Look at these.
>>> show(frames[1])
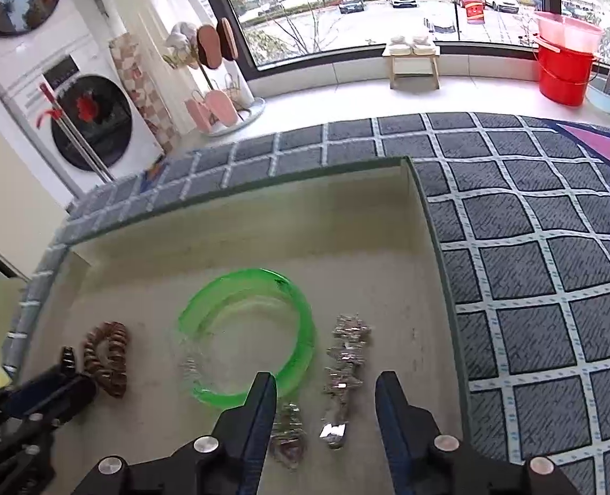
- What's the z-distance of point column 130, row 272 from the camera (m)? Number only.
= 0.232
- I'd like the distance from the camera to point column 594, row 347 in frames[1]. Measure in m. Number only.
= 0.106
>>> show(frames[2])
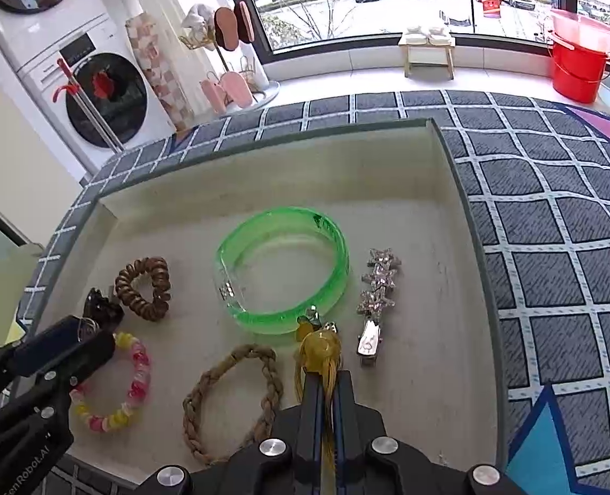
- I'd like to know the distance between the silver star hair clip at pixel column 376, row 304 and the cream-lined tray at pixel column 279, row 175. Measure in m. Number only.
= 0.118
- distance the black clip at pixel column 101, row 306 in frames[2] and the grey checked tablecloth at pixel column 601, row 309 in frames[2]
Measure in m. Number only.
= 0.296
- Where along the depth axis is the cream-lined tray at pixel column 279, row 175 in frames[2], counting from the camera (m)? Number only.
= 0.222
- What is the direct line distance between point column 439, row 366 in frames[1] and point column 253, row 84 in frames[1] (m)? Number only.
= 1.984
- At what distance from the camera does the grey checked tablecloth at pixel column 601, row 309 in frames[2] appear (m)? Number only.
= 0.115
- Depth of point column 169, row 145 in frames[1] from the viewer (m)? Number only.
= 1.733
